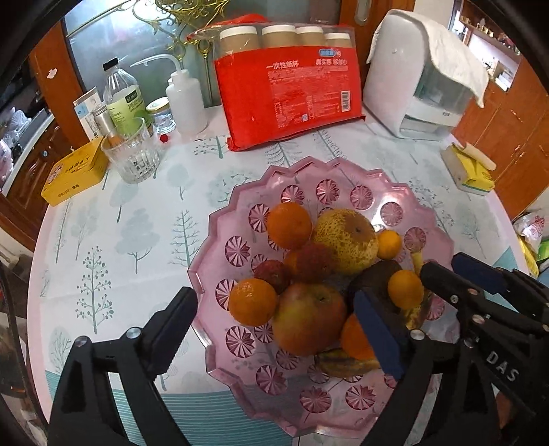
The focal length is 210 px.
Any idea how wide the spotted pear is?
Close to 0.071m.

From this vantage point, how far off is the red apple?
I'd say 0.152m.

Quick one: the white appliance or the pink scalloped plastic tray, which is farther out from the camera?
The white appliance sits farther back.

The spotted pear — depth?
Roughly 0.186m from the viewpoint.

